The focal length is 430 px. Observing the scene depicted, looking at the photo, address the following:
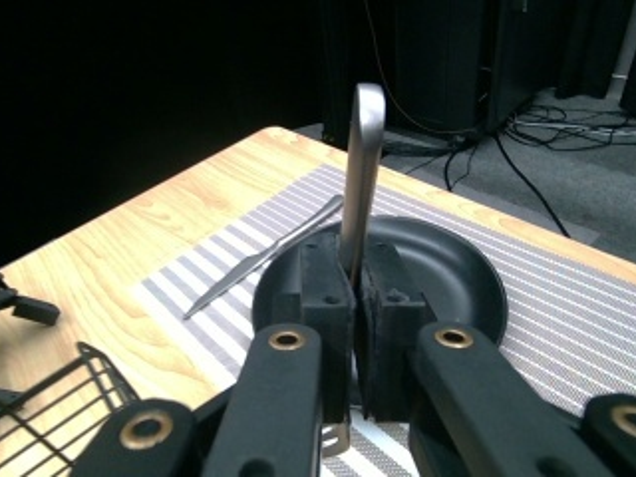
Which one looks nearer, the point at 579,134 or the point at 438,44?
the point at 438,44

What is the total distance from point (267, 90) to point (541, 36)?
1.065 m

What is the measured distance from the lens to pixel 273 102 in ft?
5.105

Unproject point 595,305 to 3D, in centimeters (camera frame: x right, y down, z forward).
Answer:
(23.1, 5.6, 36.4)

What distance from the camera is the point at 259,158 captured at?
2.064 ft

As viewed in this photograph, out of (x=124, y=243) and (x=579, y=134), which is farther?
(x=579, y=134)

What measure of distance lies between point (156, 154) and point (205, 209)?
839 millimetres

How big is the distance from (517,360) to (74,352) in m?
0.390

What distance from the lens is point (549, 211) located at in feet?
4.626

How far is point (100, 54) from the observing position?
3.531 ft

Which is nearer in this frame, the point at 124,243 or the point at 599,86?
the point at 124,243

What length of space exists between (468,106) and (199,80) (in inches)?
37.37

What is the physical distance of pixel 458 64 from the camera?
150.2 centimetres

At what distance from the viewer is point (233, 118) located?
1449 mm

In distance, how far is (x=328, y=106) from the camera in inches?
65.75

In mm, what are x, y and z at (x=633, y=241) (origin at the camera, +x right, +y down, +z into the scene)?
(914, 9, 1269)

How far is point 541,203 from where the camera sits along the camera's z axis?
4.742ft

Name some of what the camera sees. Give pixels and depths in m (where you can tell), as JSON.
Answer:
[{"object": "plate", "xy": [454, 273], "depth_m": 0.391}, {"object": "fork handle", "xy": [360, 169], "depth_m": 0.076}, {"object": "knife", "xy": [259, 259]}]
